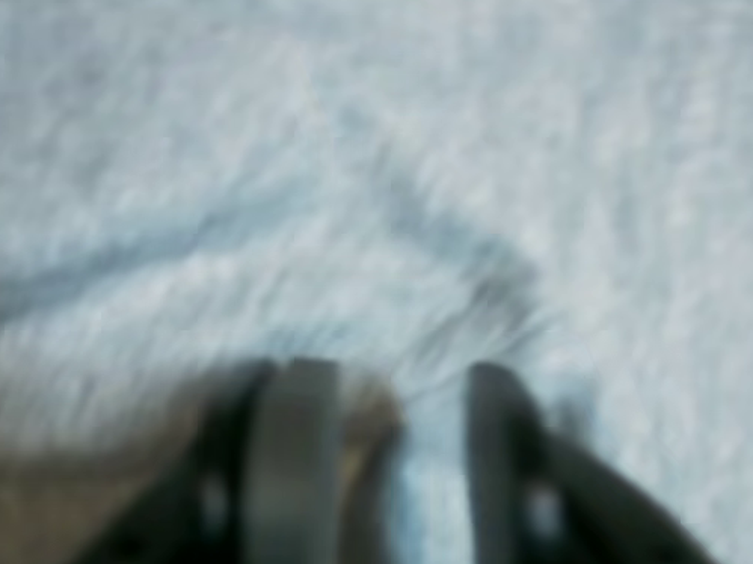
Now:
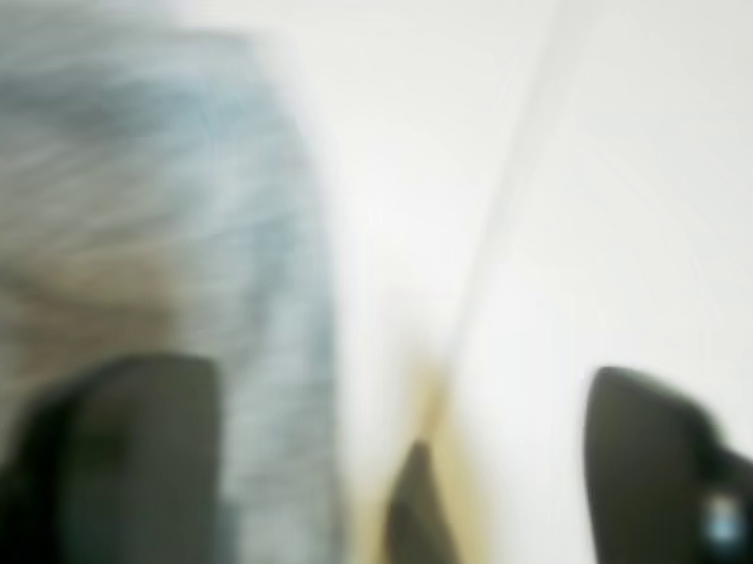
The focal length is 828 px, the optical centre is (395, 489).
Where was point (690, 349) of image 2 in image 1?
out of view
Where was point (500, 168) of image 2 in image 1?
out of view
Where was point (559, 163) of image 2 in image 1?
out of view
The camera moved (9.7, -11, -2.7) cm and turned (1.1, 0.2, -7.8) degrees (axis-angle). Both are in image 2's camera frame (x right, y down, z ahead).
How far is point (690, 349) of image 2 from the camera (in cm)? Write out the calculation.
Same point in image 1: out of view, so can't triangulate
Depth by eye: about 20.9 cm
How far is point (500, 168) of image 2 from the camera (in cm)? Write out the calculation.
Same point in image 1: out of view, so can't triangulate
Depth by eye: about 19.5 cm
